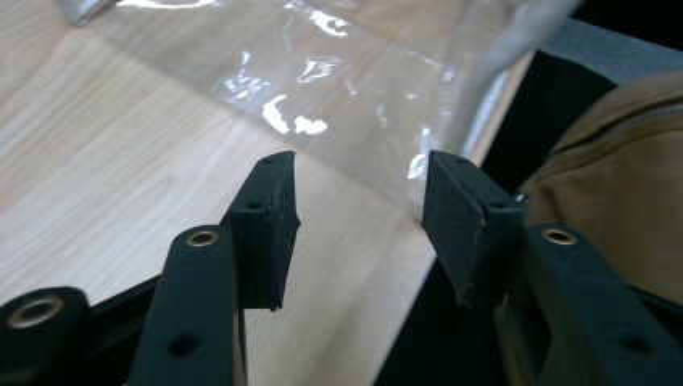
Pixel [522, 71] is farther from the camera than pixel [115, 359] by 16.6 cm.
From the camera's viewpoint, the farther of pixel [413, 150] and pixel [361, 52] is pixel [361, 52].
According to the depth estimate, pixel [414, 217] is 17.2 cm from the camera.
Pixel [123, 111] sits 18.6 cm from the camera.
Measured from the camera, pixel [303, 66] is 21.2 cm away.
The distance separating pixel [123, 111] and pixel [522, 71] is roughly 24.2 cm.
